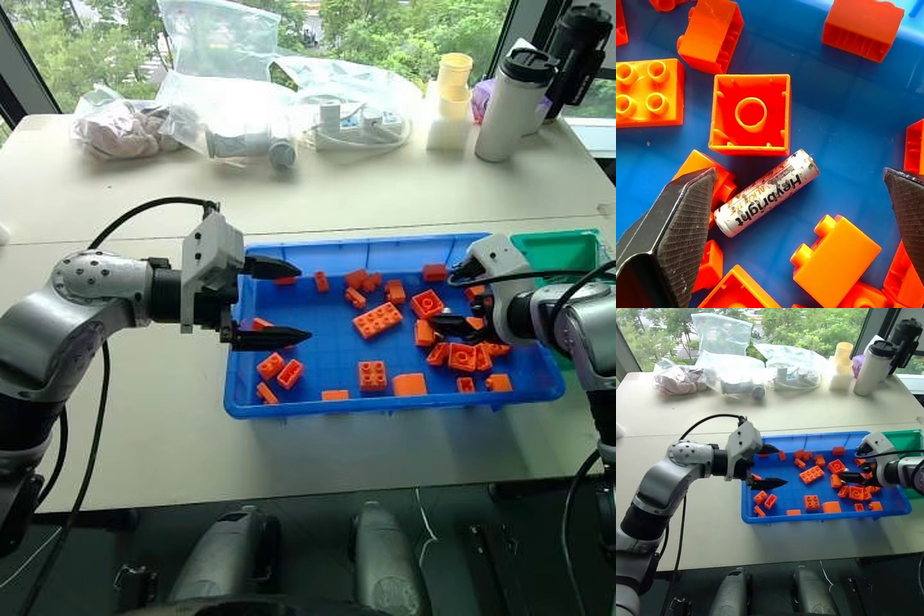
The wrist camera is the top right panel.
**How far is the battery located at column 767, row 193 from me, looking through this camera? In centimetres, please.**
11.2 cm.

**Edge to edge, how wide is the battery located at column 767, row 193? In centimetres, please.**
1.4 cm.

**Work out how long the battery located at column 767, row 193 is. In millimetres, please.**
51 mm.

